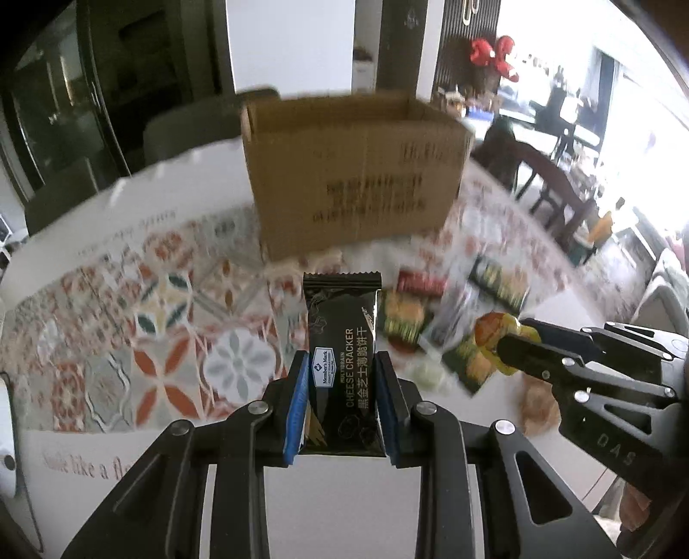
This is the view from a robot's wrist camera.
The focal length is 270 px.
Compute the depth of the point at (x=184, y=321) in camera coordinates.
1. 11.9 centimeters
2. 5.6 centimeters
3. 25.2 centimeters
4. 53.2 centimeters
3

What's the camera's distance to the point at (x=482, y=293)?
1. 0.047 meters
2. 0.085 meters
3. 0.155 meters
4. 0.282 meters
4

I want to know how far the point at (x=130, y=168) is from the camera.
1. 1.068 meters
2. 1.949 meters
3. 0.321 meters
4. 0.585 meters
1

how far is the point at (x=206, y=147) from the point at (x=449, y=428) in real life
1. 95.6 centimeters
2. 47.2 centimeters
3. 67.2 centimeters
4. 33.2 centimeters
3

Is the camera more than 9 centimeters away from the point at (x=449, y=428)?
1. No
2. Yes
1

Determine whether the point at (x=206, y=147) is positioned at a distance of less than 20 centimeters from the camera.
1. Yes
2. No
2

